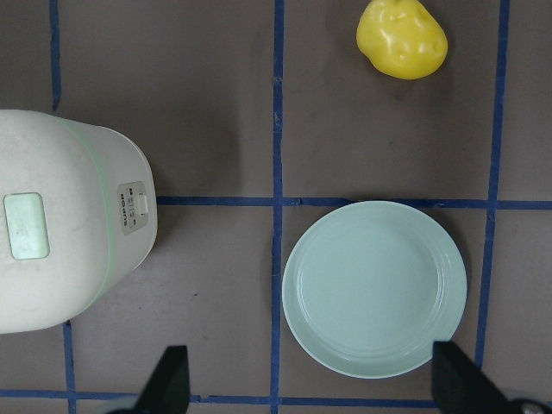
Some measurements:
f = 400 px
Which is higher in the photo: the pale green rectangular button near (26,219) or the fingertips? the pale green rectangular button near (26,219)
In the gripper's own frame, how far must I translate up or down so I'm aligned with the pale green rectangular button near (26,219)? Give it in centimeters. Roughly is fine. up 4 centimeters
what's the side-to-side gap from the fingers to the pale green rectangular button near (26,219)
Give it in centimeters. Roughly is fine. left 18 centimeters
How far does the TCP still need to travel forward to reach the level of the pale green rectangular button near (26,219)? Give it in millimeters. 112 millimeters
